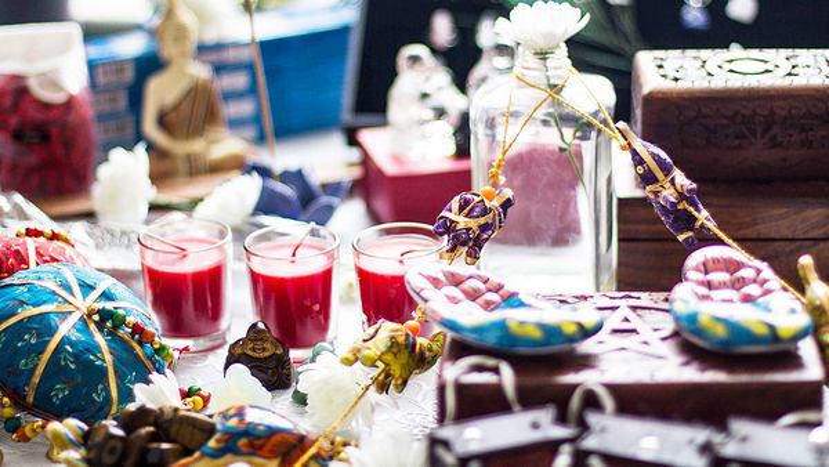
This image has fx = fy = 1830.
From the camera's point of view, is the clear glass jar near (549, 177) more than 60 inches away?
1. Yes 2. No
2
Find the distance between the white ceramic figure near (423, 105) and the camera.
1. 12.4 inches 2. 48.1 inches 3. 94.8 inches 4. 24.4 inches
2
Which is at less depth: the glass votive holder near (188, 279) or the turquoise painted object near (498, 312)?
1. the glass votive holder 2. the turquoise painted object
2
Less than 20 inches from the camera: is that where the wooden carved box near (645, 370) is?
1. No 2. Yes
1
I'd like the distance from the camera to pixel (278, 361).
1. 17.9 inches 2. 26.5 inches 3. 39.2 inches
3
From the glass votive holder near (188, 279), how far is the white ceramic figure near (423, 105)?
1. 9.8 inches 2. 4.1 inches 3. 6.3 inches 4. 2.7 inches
1
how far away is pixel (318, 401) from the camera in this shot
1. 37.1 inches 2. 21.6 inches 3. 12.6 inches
1
